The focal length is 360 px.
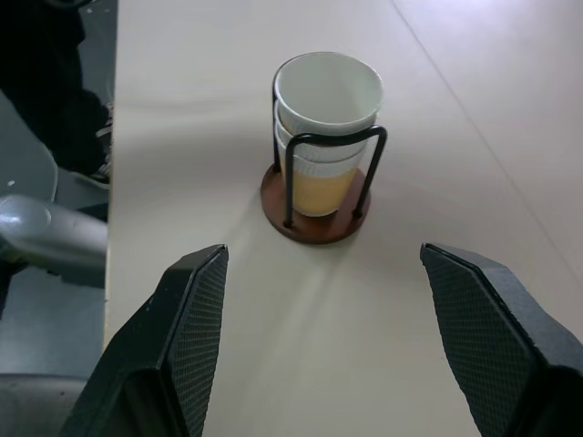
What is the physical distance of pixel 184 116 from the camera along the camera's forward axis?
0.410m

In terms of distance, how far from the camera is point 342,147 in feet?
0.783

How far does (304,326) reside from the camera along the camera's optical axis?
11.69 inches

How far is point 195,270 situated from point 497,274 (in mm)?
65

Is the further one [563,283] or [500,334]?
[563,283]

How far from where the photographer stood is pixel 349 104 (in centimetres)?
27.0

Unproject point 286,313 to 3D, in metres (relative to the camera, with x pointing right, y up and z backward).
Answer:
(-0.001, -0.081, -0.302)

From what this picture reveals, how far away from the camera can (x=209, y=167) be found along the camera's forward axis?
376mm

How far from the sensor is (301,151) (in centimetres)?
24.8

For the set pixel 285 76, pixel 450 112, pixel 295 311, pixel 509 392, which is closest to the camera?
pixel 509 392

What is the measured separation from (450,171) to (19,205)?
20.83 inches

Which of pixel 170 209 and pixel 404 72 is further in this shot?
pixel 404 72

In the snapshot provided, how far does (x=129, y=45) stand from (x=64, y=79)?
2.059 ft

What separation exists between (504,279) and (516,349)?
0.016 m

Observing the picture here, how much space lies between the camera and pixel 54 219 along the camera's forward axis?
471 millimetres

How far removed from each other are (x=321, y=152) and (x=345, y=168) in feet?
0.099

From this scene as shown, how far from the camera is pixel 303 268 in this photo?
32.3cm

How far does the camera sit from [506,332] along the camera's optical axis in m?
0.065

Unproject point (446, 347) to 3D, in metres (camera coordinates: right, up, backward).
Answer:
(0.040, -0.033, -0.090)

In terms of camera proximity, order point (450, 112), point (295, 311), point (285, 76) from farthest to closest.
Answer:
point (450, 112) > point (295, 311) > point (285, 76)

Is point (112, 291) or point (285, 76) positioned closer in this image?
point (285, 76)

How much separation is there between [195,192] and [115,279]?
10.9 centimetres

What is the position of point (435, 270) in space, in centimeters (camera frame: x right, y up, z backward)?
(4.1, -1.5, -9.8)
